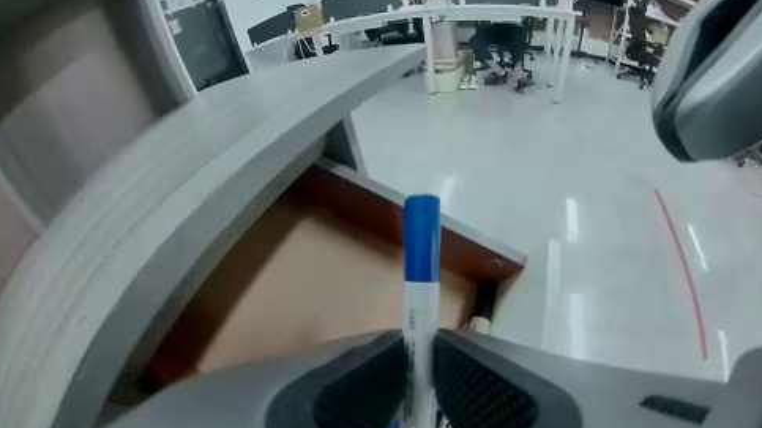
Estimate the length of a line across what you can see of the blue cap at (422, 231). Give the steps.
Physical size ≈ 4.0 cm
Edge pixels: (422, 195), (422, 281)
Apparent size = 281 - 195 = 86 px
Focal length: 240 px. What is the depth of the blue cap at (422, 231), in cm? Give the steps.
Depth = focal length × physical size / apparent size = 240 × 4.0 / 86 = 11.2 cm
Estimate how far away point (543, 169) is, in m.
1.202
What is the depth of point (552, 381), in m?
0.058
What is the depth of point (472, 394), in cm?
7.8
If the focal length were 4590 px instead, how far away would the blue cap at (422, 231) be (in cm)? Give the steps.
Depth = focal length × physical size / apparent size = 4590 × 4.0 / 86 = 213.5 cm
